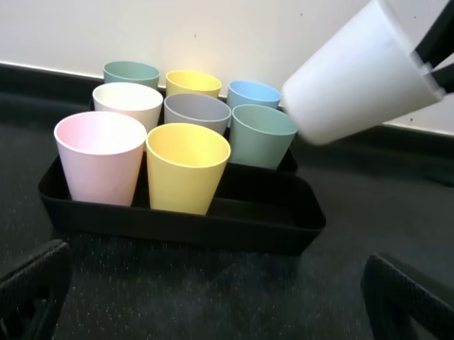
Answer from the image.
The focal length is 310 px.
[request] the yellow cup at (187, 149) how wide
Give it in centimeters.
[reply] 6.2
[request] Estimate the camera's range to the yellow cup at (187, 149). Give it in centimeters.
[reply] 30.4
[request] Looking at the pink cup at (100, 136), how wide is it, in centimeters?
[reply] 6.5
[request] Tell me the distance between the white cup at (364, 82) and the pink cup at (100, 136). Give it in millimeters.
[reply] 223
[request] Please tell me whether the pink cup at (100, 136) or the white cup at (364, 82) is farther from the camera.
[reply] pink cup
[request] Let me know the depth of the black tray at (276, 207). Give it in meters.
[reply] 0.354
